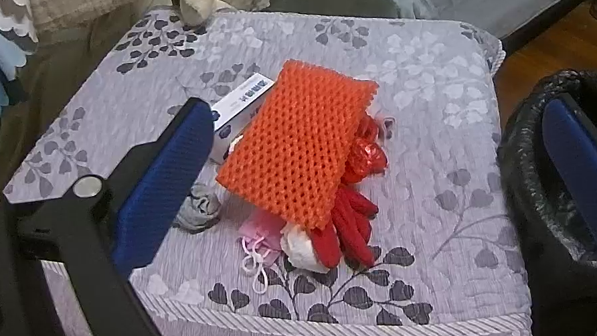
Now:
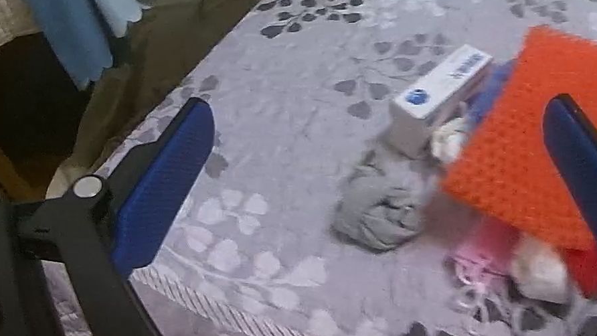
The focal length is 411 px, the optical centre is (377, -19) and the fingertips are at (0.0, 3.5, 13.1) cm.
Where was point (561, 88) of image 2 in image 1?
[301, 108]
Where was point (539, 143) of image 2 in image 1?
[282, 150]
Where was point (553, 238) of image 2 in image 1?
[291, 220]
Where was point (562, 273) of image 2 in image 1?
[310, 248]
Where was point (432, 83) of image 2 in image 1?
[225, 105]
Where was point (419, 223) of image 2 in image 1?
[215, 209]
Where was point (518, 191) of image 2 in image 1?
[265, 184]
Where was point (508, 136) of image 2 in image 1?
[259, 145]
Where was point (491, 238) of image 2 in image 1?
[264, 221]
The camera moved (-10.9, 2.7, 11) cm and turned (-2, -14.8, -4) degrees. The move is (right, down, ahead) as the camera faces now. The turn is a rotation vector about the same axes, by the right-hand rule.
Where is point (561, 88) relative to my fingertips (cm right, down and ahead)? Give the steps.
Same point in image 1: (301, 108)
Lens distortion: too large to triangulate
Depth ≈ 25.7 cm
Right of the camera ≈ 12.7 cm
Down from the camera ≈ 7.4 cm
From the fingertips = (right, down, depth) - fingertips = (12.7, 7.4, 25.7) - (0.0, 3.5, 13.1) = (12.7, 3.9, 12.6) cm
Between the fingers? no
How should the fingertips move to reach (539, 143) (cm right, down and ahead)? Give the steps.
Same point in image 1: (282, 150)
Lens distortion: too large to triangulate
Depth ≈ 23.3 cm
Right of the camera ≈ 10.4 cm
Down from the camera ≈ 10.4 cm
From the fingertips = (right, down, depth) - fingertips = (10.4, 10.4, 23.3) - (0.0, 3.5, 13.1) = (10.4, 6.9, 10.2) cm
Between the fingers? no
